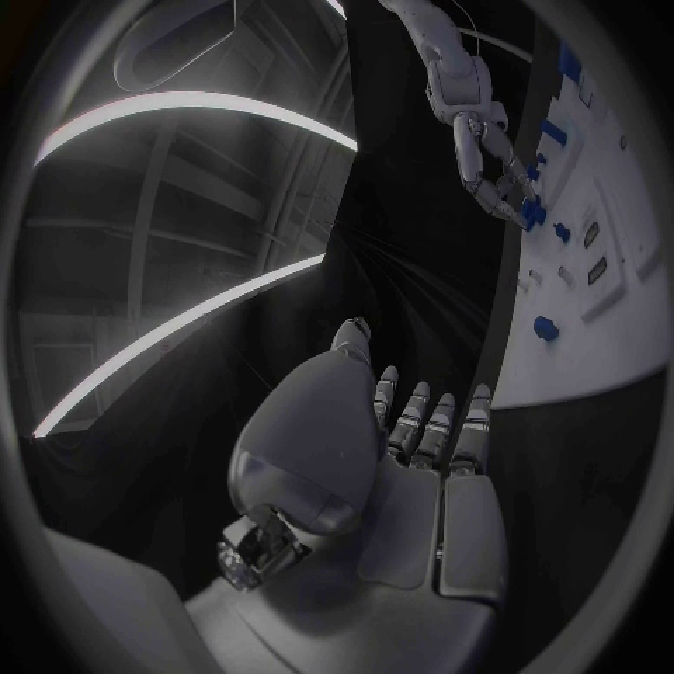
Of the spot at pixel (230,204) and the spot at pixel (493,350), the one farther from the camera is the spot at pixel (230,204).
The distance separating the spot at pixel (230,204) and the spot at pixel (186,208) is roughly 0.6 m.
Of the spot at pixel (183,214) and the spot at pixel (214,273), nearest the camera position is the spot at pixel (183,214).
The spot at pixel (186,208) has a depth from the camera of 1.4 m.
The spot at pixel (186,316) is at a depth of 1.2 m.
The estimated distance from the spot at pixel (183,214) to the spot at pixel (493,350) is 2.4 m.
